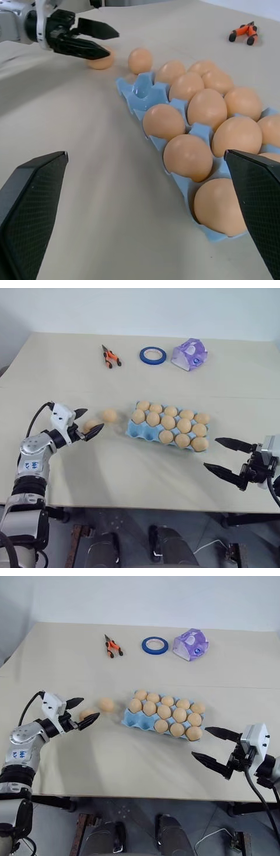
**Question:** which one closer to camera, pixel (x=247, y=129) or the light-blue carton at (x=143, y=90)?
**Answer:** pixel (x=247, y=129)

**Question:** I need to know which of pixel (x=147, y=148) and pixel (x=145, y=96) is farther from the camera.
**Answer:** pixel (x=145, y=96)

**Question:** Let me know whether pixel (x=103, y=201) is farther from the camera than 45 centimetres. Yes or no?
**Answer:** no

**Question:** quick q: pixel (x=279, y=132) farther from cam than pixel (x=67, y=121)? Yes or no?
**Answer:** no

**Question:** What's the depth of pixel (x=162, y=213) in this frame? Spell it out.
**Answer:** twenty centimetres

**Question:** How far does the light-blue carton at (x=143, y=90) sit from pixel (x=162, y=213)? Spell it out.
**Answer:** eighteen centimetres

